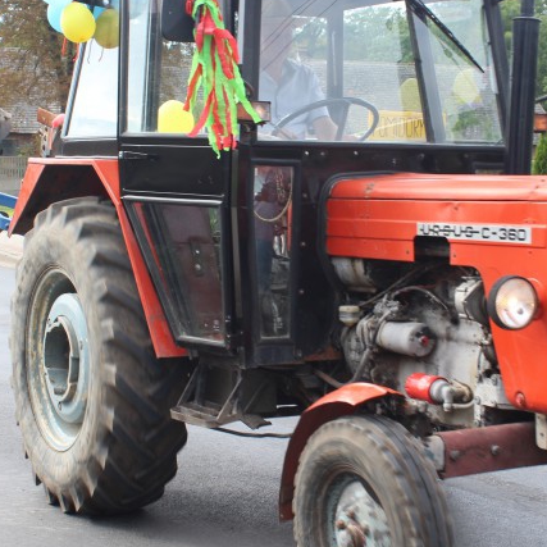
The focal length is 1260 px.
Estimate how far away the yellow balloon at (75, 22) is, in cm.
585.2
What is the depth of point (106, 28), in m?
6.00
